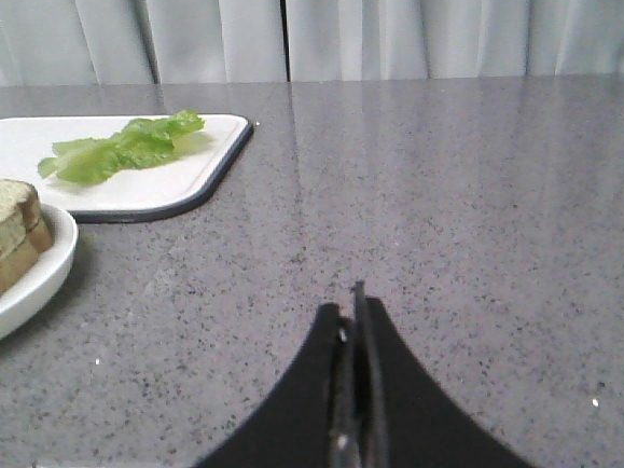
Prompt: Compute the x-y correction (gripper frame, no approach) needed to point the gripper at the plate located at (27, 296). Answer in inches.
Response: Shift 6.3 in left and 2.7 in down.

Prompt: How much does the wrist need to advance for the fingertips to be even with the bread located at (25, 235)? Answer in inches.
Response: Looks like 7.6 in.

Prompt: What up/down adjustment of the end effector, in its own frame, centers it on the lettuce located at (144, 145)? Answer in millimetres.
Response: Shift 51 mm down.

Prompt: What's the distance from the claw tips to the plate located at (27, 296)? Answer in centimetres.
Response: 21.8 cm away.

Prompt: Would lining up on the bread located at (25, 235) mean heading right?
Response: no

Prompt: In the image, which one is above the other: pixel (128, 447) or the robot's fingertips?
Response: The robot's fingertips appear above pixel (128, 447) in the image.

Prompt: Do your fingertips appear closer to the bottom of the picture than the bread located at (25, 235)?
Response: Yes.

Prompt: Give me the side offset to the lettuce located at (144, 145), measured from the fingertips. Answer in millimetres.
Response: It comes to 178 mm left.

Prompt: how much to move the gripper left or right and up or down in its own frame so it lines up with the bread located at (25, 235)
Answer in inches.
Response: Go 7.6 in left and 2.5 in down.

